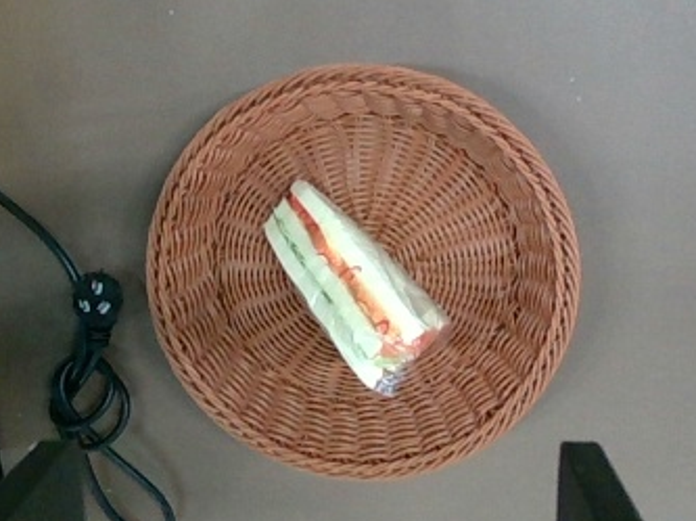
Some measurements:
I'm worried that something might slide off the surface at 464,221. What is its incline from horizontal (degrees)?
1 degree
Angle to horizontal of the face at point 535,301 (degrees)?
60 degrees
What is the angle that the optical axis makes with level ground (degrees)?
73 degrees
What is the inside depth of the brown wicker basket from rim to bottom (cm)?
4.3 centimeters
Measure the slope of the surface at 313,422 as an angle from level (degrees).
52 degrees
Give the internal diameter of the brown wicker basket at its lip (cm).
27.4 centimeters
